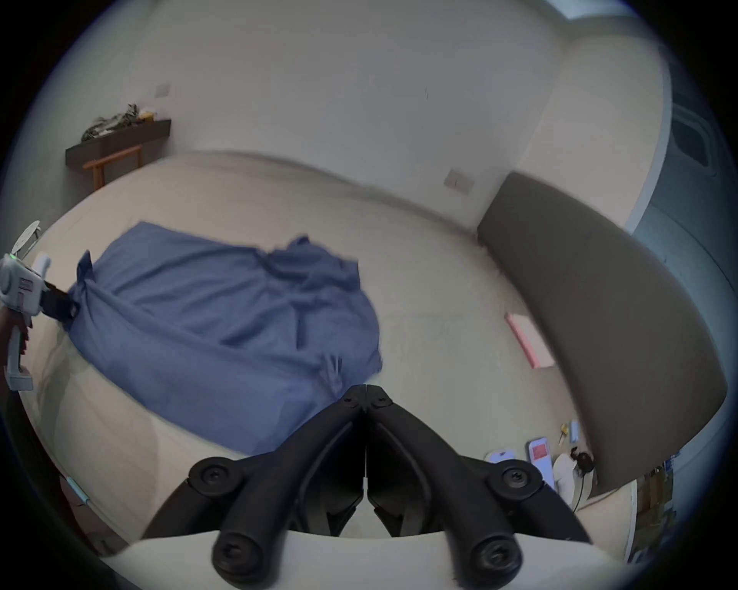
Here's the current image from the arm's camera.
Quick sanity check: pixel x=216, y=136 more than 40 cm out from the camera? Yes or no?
yes
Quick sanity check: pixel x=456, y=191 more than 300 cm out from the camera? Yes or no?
no
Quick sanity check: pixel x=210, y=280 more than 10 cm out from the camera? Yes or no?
yes
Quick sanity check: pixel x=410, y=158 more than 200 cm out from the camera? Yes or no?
no
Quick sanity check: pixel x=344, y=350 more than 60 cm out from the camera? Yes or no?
no
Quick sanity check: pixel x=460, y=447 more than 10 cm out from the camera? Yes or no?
yes
